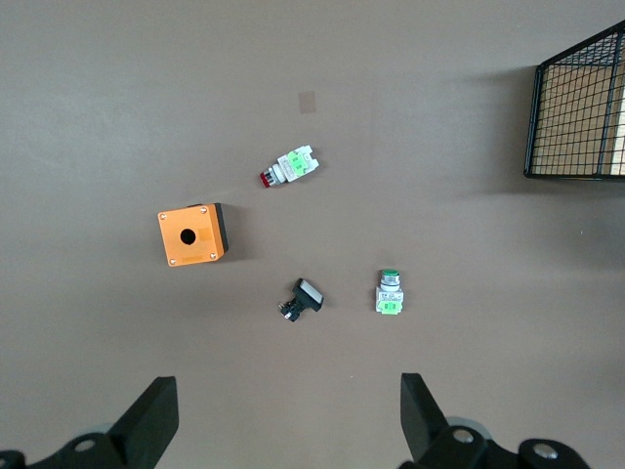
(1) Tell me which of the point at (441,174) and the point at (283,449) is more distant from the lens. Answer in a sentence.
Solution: Between the point at (441,174) and the point at (283,449), the more distant from the lens is the point at (283,449).
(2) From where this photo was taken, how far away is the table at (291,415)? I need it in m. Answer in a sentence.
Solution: The table at (291,415) is at a depth of 0.637 m.
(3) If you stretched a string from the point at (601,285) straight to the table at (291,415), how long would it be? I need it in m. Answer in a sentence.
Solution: The distance separating the point at (601,285) and the table at (291,415) is roughly 0.539 m.
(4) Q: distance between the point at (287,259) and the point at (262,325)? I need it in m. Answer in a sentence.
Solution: The point at (287,259) and the point at (262,325) are 0.118 m apart.
